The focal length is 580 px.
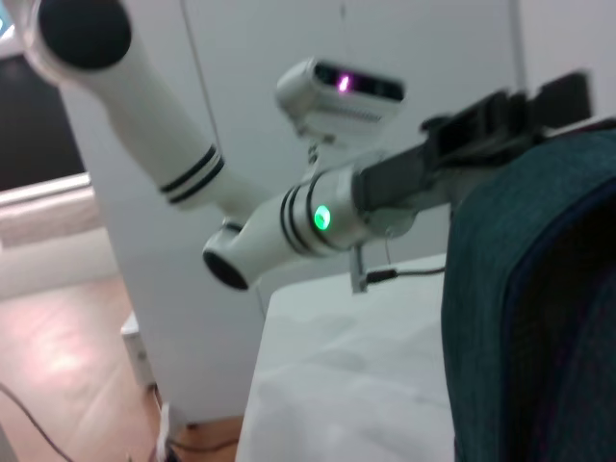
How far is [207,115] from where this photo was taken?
1282 millimetres

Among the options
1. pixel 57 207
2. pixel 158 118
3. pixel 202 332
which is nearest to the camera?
pixel 158 118

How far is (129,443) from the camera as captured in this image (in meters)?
1.84

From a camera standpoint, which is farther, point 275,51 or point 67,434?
point 67,434

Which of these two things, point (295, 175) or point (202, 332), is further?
point (202, 332)

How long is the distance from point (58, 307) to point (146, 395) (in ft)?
4.60

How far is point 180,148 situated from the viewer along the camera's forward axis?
463 millimetres

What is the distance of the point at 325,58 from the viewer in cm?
121.4

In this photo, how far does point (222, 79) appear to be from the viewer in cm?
125.4

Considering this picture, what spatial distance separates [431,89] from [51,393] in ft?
6.16

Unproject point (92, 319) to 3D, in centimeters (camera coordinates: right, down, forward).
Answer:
(-111.7, 43.5, 296.4)

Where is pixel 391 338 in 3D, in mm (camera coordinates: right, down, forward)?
(73, 100, 554)

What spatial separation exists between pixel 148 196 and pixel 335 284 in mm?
900

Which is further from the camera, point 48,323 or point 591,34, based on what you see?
point 48,323

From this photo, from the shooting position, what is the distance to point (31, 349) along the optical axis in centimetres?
271.2

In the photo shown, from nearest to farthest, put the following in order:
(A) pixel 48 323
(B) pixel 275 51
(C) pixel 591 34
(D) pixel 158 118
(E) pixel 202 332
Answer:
1. (D) pixel 158 118
2. (C) pixel 591 34
3. (B) pixel 275 51
4. (E) pixel 202 332
5. (A) pixel 48 323

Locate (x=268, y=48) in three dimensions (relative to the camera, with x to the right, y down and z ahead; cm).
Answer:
(-9.7, -38.6, 122.5)

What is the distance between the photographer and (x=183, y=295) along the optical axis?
1570mm

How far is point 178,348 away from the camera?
1.63 metres

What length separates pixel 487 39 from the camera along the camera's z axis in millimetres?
1165

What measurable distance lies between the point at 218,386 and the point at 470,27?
113.3 centimetres

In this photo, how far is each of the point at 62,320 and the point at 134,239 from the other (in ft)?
5.79

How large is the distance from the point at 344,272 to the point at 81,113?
74.5cm
